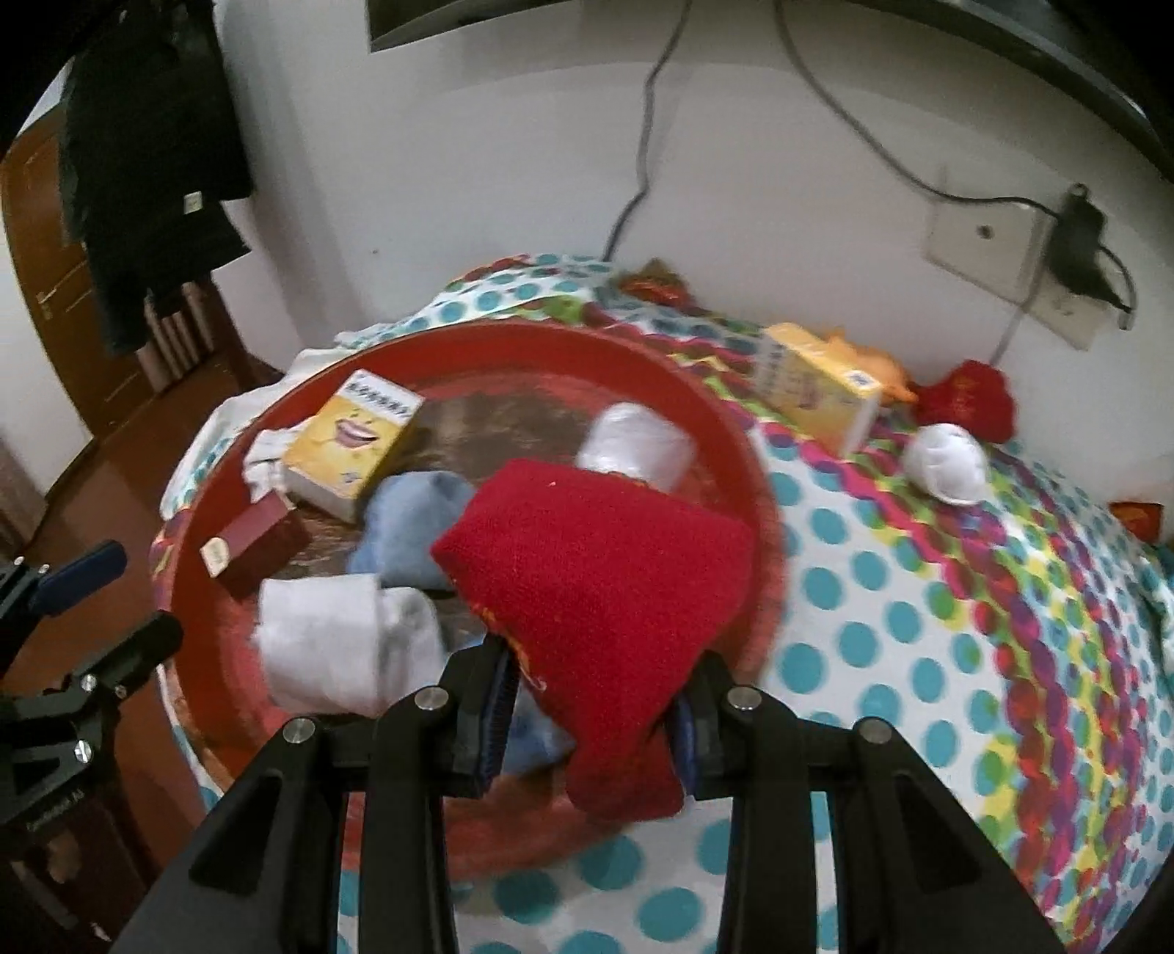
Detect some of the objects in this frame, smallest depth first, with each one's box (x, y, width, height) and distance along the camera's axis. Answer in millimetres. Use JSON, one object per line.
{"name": "blue cloth", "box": [502, 679, 73, 96], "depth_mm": 136}
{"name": "white rolled cloth", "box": [252, 574, 193, 143], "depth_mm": 140}
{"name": "red round tray", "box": [158, 319, 625, 561], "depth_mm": 144}
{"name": "blue cloth", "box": [346, 471, 129, 120], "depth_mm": 179}
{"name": "dark red small box", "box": [200, 491, 110, 109], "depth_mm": 194}
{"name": "white crumpled ball", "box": [902, 423, 86, 83], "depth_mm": 205}
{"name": "yellow box", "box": [282, 370, 142, 153], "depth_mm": 219}
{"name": "yellow box", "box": [755, 324, 128, 133], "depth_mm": 238}
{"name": "orange toy", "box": [825, 329, 93, 77], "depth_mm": 255}

